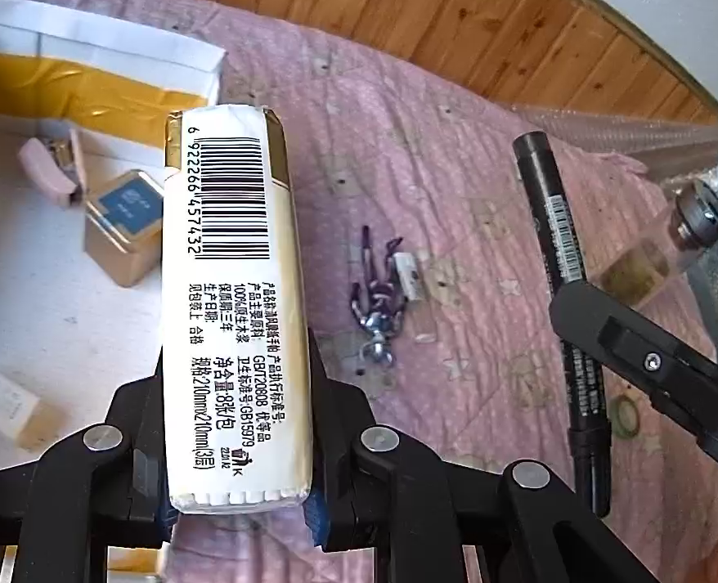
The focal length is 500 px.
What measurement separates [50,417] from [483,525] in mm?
252

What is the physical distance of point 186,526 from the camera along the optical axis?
251 millimetres

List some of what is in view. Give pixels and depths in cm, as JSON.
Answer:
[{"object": "tissue pack", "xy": [235, 307], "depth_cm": 8.0}, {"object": "keychain", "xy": [378, 299], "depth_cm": 38.8}, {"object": "bed", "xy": [447, 177], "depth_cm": 54.2}]

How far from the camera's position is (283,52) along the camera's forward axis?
53.1cm

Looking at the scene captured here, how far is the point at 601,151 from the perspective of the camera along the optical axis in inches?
31.31

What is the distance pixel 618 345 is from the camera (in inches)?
5.43

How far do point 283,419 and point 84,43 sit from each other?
30.7 cm

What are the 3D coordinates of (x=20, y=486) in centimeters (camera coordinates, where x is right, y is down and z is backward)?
(-5.3, 3.5, -6.6)

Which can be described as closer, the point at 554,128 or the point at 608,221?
the point at 608,221

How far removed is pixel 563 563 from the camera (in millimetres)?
61

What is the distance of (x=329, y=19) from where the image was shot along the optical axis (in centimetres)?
58.3

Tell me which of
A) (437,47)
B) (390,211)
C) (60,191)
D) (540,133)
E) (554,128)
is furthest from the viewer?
(554,128)

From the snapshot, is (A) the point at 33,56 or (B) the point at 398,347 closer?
(A) the point at 33,56

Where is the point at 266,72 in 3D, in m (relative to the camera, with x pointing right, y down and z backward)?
(-0.094, -0.234, -0.498)

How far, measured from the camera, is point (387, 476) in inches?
3.17

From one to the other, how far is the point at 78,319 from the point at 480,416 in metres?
0.304

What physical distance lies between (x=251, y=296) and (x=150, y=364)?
0.776 ft

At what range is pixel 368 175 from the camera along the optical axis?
481 mm
